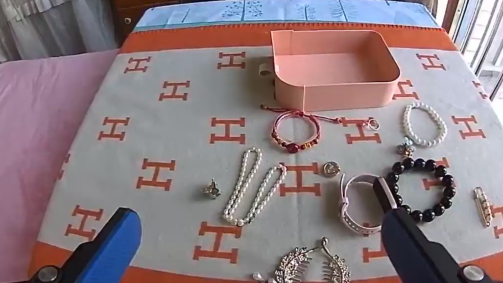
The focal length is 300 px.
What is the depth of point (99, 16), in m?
1.28
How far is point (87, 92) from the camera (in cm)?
65.5
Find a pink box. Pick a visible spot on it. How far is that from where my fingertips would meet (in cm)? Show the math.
Where the fingertips would meet: at (262, 199), depth: about 13.1 cm
Pink box: at (323, 69), depth: about 46.2 cm
Forward = object depth - fingertip depth = 46.2 - 13.1 = 33.1 cm
Right of the fingertips: about 9.4 cm
Down from the fingertips: about -11.3 cm
Total distance = sqrt(forward^2 + right^2 + down^2) = sqrt(33.1^2 + 9.4^2 + (-11.3)^2) = 36.2 cm
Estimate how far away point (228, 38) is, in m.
0.54
